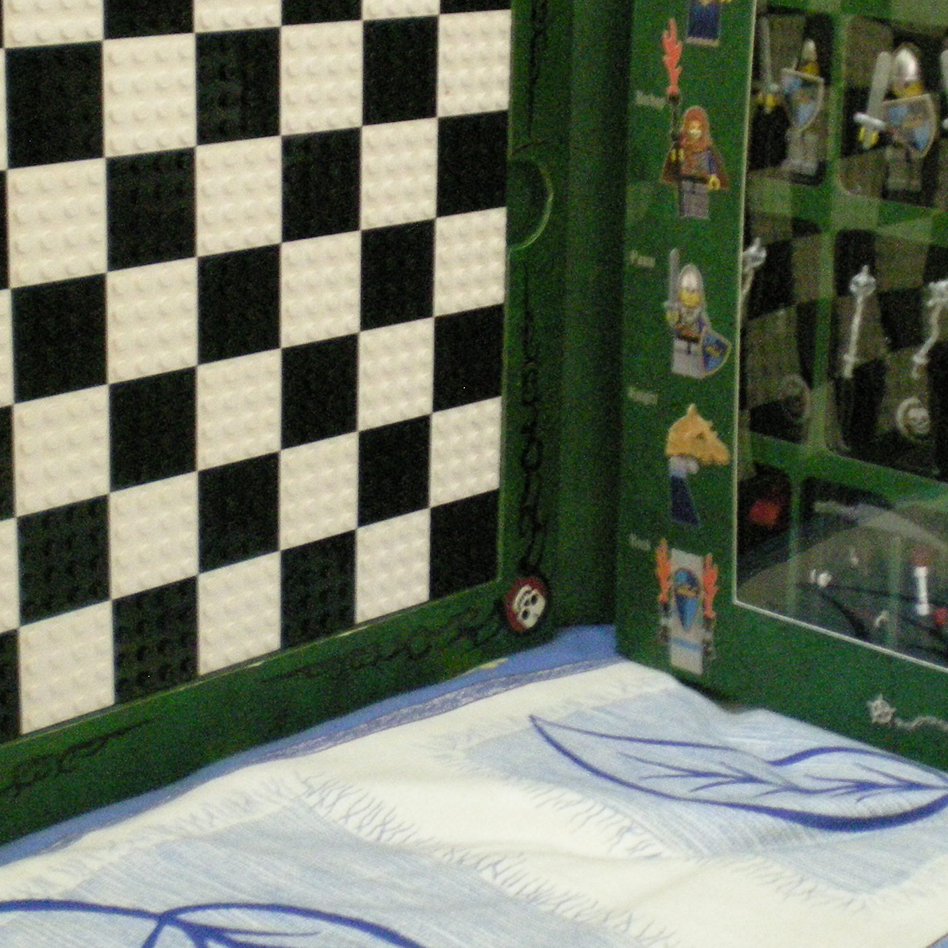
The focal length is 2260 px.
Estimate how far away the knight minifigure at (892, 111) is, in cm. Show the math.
Endpoints: (874, 68), (921, 187)
Actual size ≈ 3.9 cm
Apparent size = √((921 - 874)² + (187 - 68)²) = 128 px
Distance from the camera = focal length × actual size / apparent size = 2260 × 3.9 / 128 = 68.9 cm
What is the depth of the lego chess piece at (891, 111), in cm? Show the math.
Endpoints: (873, 67), (921, 187)
Actual size ≈ 3.9 cm
Apparent size = √((921 - 873)² + (187 - 67)²) = 129 px
Distance from the camera = focal length × actual size / apparent size = 2260 × 3.9 / 129 = 68.3 cm
